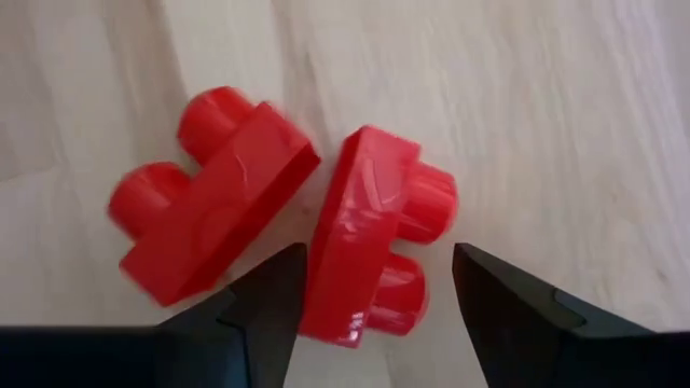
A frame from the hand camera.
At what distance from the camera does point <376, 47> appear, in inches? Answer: 5.2 in.
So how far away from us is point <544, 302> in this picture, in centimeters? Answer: 6.8 cm.
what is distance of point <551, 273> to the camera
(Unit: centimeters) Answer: 13.6 cm.
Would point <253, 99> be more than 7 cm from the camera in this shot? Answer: Yes.
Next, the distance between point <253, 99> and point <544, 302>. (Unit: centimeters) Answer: 11.1 cm.
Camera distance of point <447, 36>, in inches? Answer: 5.2 in.
